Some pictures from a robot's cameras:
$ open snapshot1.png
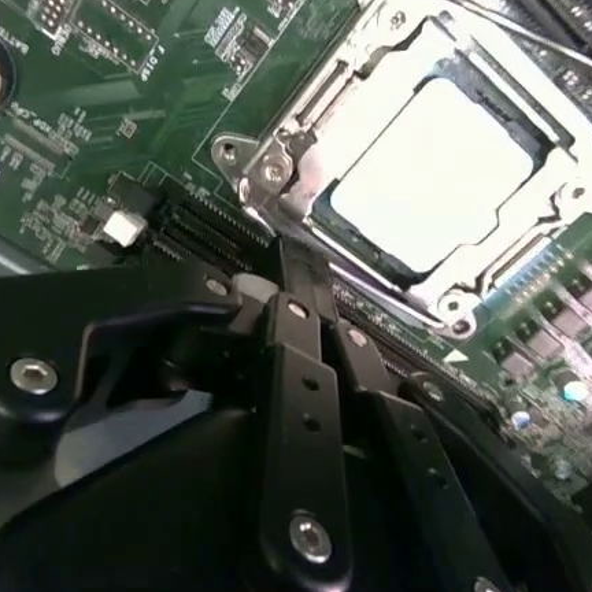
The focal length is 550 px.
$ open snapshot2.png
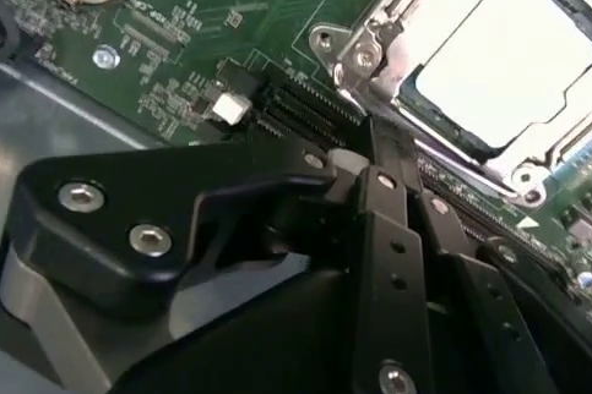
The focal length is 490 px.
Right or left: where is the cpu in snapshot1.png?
right
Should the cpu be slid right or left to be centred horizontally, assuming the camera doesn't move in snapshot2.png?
left
